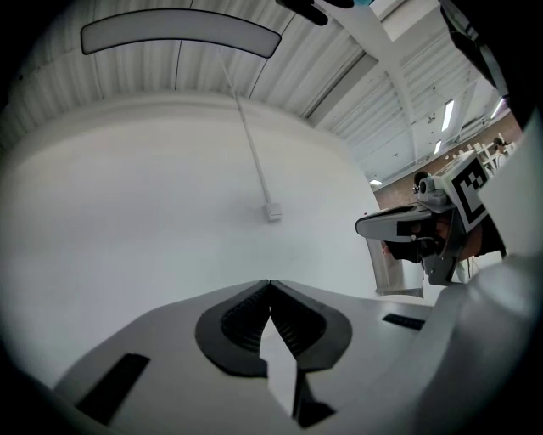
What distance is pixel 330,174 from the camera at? Roughly 1139 mm from the viewpoint.
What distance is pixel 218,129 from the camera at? Roughly 726 mm from the viewpoint.
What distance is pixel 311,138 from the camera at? Roughly 1263 mm from the viewpoint.
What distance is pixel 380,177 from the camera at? Roughly 3687 mm from the viewpoint.
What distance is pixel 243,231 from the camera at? Roughly 579 mm from the viewpoint.
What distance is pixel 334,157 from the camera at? Roughly 1363 mm from the viewpoint.
